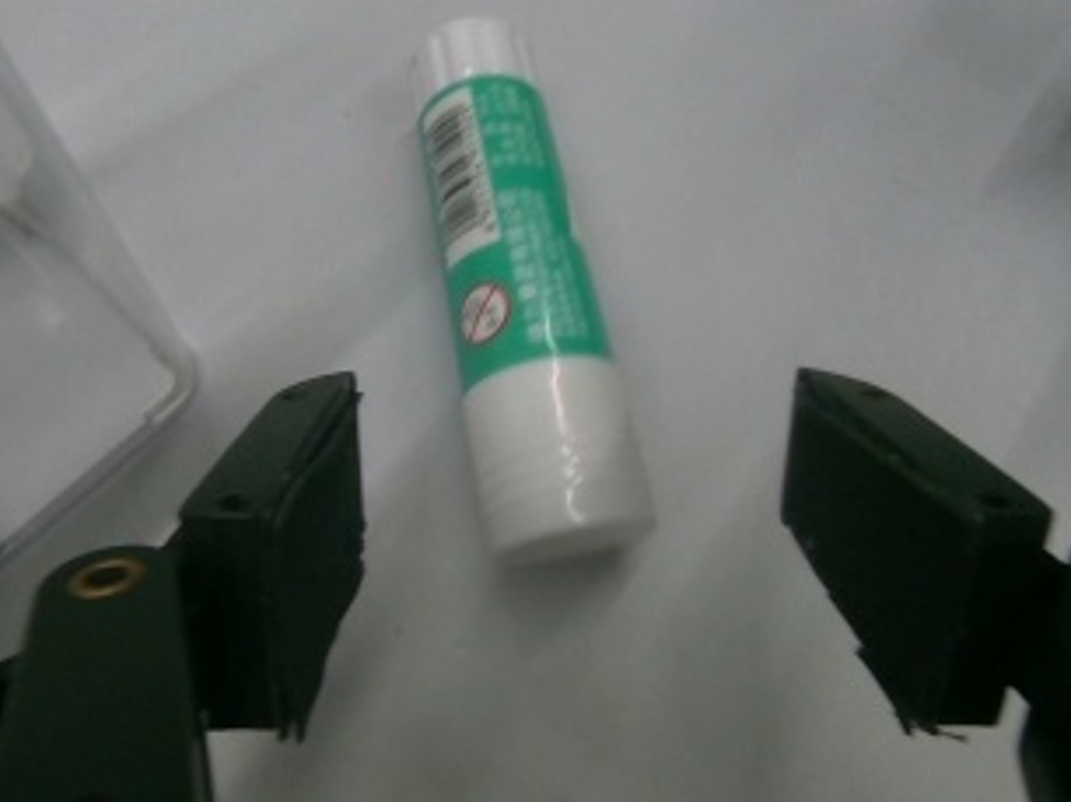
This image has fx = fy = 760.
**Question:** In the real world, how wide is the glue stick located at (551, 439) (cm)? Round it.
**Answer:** Approx. 2 centimeters.

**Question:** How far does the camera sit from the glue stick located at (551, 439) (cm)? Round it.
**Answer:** Approx. 11 centimeters.

